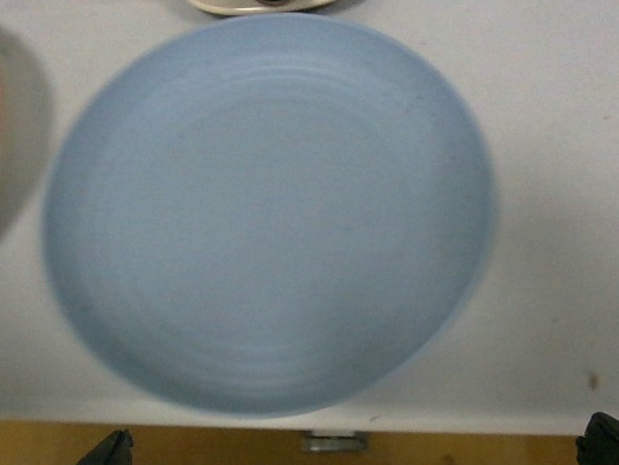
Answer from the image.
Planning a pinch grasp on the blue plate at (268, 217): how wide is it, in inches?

approximately 8.6 in

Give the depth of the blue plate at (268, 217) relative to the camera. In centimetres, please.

approximately 28.5 cm

